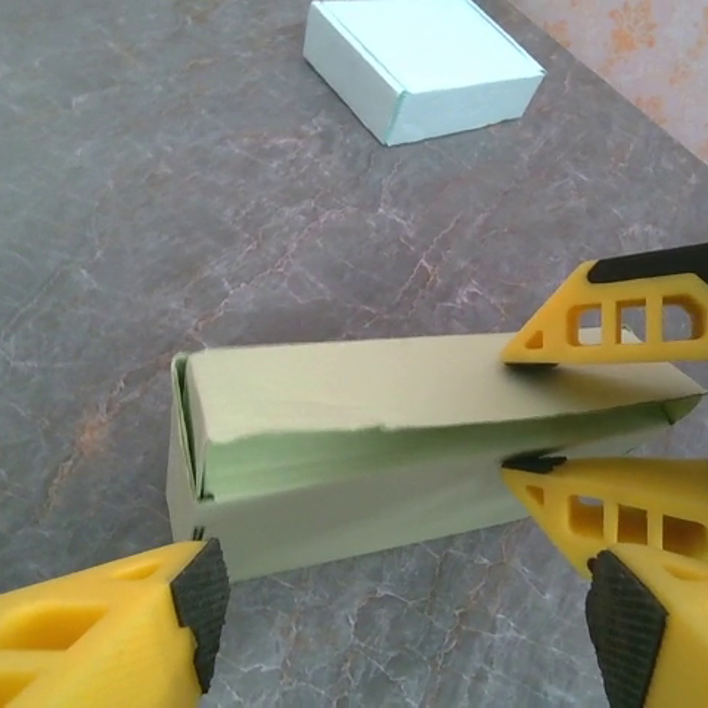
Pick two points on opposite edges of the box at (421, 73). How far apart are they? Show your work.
True span ≈ 17.1 cm
Edges: (319, 73), (543, 73)
Span in the image = 543 − 319 = 224 px
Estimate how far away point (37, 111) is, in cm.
31.2
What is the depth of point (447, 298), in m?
0.33
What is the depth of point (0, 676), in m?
0.06
